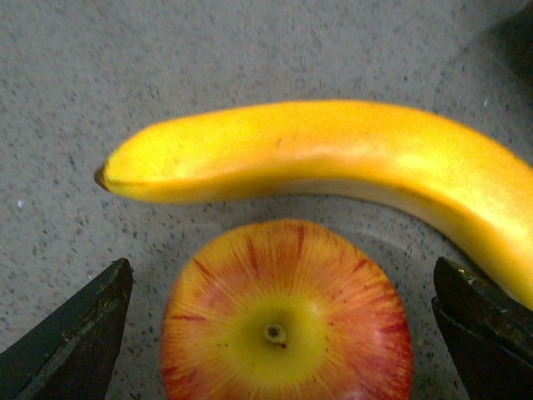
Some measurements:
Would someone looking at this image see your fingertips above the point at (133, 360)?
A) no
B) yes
B) yes

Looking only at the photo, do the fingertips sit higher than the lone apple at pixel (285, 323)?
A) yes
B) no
A) yes

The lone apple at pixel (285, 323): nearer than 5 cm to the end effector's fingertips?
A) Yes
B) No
A) Yes

